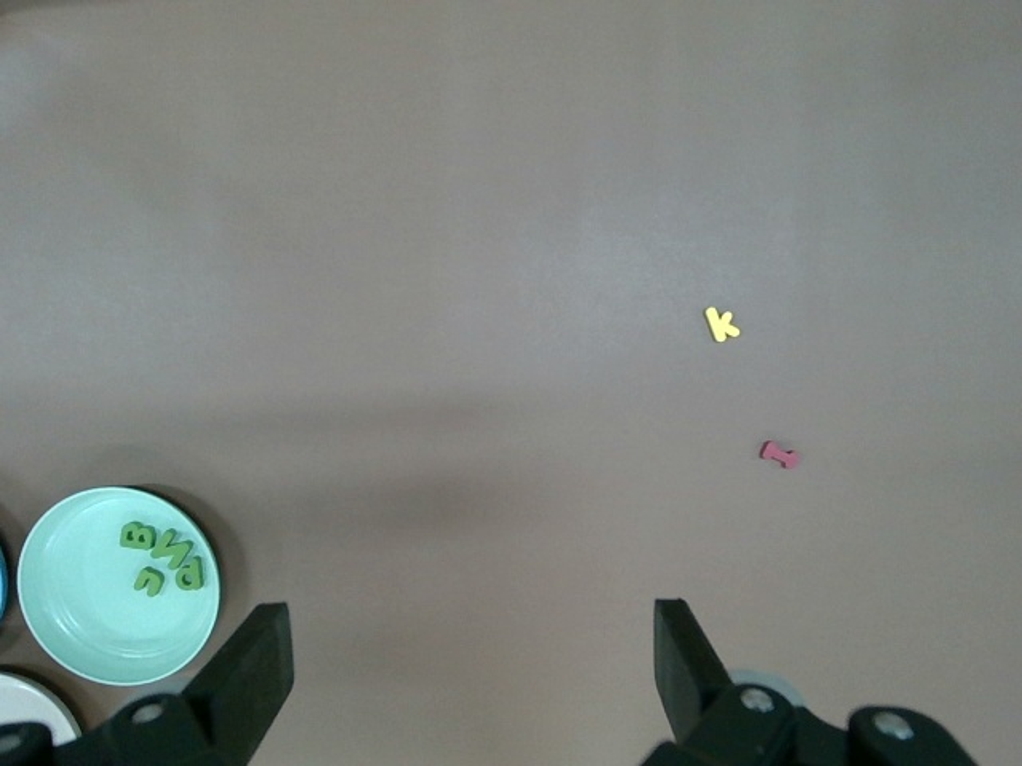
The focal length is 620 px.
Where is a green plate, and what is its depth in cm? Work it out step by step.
Location: (115, 634)
Edge pixels: (75, 672), (162, 499)
Apparent size = √((162 − 75)² + (672 − 499)²) = 194 px
True size ≈ 19.5 cm
Depth = focal length × true size ÷ apparent size = 620 × 19.5 ÷ 194 = 62.3 cm
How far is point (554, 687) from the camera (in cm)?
61.3
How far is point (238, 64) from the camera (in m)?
0.576
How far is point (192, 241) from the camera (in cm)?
59.1
